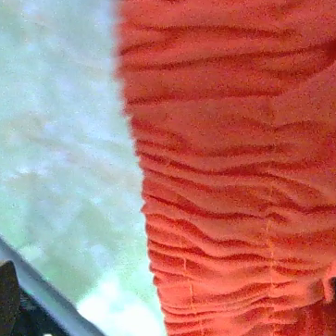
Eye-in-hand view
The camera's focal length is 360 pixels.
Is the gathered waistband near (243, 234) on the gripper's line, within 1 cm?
No

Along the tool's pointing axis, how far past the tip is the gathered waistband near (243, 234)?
Around 2.0 cm to go.

